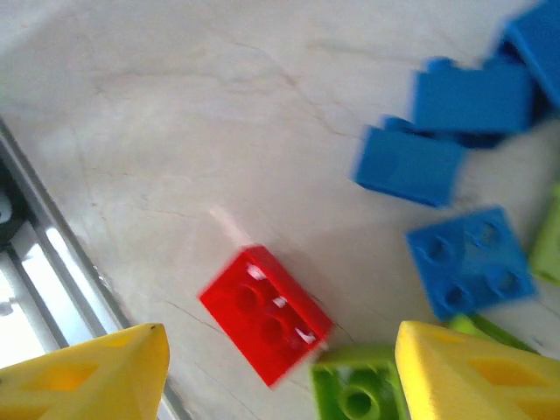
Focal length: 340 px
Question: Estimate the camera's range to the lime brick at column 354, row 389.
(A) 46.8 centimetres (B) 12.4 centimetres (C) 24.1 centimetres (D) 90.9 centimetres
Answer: B

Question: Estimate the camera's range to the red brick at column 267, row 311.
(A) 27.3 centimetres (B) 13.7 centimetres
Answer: B

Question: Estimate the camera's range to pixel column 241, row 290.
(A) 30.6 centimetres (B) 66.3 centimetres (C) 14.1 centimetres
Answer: C

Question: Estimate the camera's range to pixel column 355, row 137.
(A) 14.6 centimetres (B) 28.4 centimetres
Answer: A

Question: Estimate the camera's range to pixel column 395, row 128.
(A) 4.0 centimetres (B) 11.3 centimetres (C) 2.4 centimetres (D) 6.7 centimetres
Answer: B

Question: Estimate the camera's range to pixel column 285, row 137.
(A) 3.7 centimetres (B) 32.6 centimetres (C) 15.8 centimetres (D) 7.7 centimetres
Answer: C

